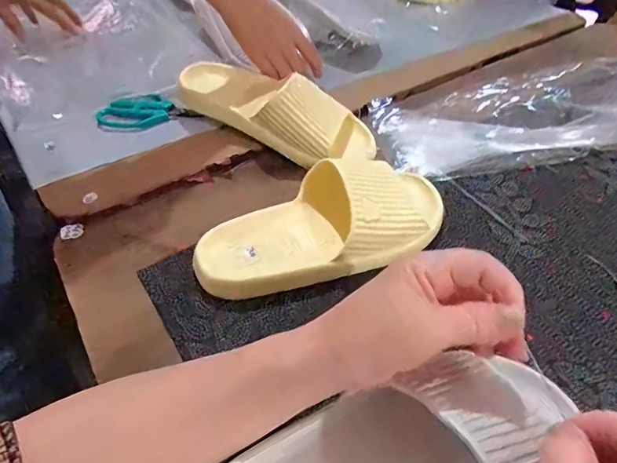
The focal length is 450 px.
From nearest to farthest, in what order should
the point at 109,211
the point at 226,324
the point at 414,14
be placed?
the point at 226,324, the point at 109,211, the point at 414,14

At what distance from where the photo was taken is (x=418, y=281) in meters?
0.255

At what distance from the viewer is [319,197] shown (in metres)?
0.565

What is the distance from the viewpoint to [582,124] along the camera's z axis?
563 mm

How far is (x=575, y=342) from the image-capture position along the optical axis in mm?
369

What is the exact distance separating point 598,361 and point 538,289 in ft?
0.239

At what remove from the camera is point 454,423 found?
9.39 inches

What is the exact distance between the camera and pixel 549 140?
1.789 feet

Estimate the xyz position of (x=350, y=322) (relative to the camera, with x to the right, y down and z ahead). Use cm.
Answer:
(2.3, 5.1, 25.1)

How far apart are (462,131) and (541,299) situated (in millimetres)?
238

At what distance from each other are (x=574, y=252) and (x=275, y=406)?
0.339m

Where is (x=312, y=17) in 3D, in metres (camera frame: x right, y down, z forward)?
(0.008, -0.456, 0.960)

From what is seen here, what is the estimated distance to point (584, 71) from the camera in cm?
60.3

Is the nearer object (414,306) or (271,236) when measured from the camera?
(414,306)

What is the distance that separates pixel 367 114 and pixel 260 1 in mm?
204

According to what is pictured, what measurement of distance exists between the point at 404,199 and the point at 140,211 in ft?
0.876

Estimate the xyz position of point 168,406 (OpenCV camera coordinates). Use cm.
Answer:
(-8.2, 10.2, 26.3)

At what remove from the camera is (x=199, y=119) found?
0.566 metres

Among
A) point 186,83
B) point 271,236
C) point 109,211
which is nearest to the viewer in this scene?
point 271,236

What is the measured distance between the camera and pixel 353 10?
101.0cm

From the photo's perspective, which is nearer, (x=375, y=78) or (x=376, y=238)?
(x=376, y=238)

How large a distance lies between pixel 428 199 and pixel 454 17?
662 millimetres

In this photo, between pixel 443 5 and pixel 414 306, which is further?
pixel 443 5
